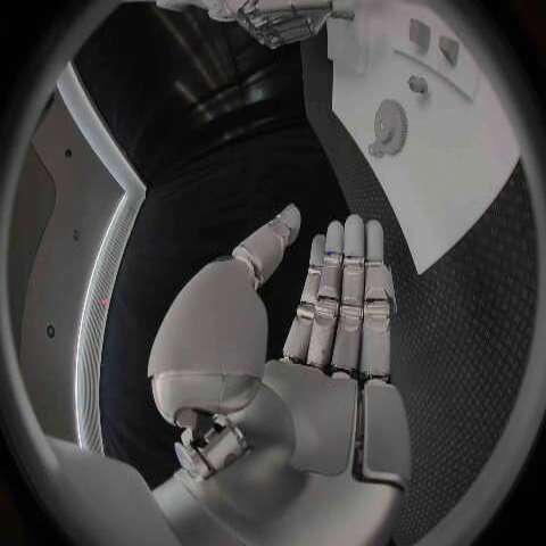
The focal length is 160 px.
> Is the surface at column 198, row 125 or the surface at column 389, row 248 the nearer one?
surface at column 389, row 248
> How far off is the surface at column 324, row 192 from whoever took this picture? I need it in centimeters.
88
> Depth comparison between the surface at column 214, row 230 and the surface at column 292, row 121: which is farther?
surface at column 292, row 121
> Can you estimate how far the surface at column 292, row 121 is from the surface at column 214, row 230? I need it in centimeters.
103
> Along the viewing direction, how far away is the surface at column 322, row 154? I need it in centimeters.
100
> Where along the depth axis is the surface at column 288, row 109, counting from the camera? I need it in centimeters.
99
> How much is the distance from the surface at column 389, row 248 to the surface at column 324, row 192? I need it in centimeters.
76
